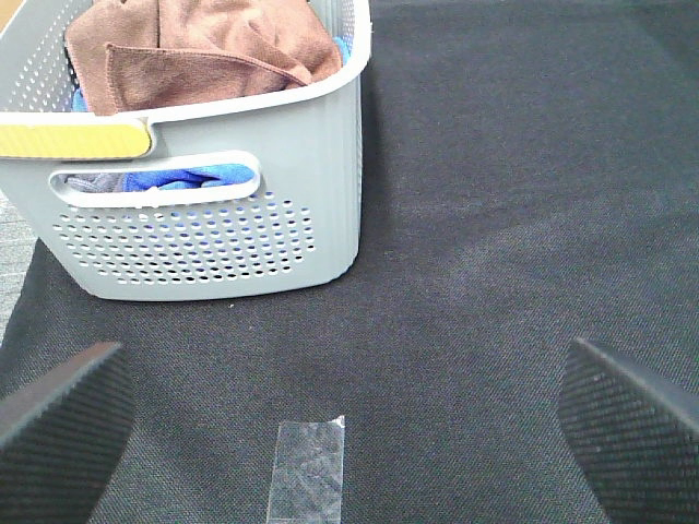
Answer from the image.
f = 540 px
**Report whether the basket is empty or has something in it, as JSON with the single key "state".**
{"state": "has something in it"}

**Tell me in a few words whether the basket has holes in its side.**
Yes, many small holes.

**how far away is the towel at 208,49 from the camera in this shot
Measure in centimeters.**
47.6 cm

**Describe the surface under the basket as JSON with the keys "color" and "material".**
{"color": "black", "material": "woven fabric"}

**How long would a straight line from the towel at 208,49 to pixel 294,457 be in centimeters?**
34.4 cm

